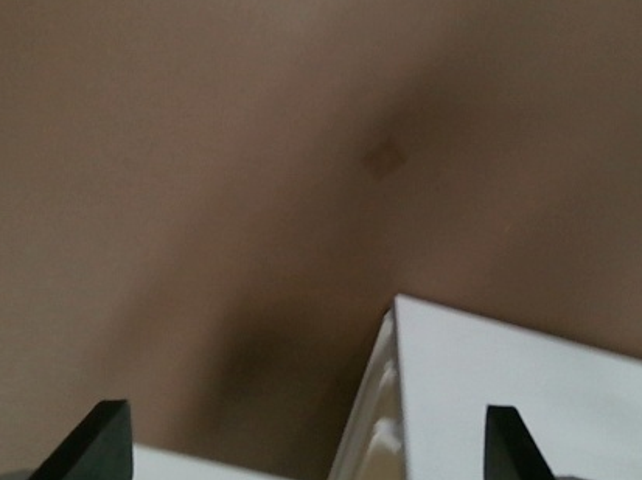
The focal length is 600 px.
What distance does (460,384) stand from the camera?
41.9 cm

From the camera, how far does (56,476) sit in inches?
4.79

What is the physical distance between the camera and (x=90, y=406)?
1.892ft

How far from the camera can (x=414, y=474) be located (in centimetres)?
33.1

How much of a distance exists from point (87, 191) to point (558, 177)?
1.219 ft

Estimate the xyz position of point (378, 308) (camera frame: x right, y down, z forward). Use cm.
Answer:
(4.9, 5.7, 51.4)

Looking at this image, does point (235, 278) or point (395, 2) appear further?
point (235, 278)

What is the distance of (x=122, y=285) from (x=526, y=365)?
0.336 metres

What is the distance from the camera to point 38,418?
1.926 feet

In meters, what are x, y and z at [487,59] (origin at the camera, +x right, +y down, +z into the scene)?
(0.121, -0.131, 0.422)

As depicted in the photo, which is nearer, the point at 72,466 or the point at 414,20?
the point at 72,466

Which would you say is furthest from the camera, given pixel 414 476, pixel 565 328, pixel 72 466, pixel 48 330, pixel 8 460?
pixel 8 460

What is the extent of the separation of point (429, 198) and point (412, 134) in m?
0.054

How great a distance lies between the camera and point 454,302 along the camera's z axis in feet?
1.666

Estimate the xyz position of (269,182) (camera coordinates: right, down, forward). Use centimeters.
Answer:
(-4.0, -4.6, 47.4)

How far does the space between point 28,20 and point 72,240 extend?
174 millimetres

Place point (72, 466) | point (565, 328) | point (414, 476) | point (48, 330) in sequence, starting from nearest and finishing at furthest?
point (72, 466) < point (414, 476) < point (565, 328) < point (48, 330)

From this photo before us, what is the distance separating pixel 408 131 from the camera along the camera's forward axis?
1.471 feet

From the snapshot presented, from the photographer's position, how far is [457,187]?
1.524ft

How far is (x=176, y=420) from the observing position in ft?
1.896

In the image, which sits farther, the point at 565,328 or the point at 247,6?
the point at 565,328

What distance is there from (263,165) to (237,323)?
147 mm

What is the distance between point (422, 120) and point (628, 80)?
0.504 feet
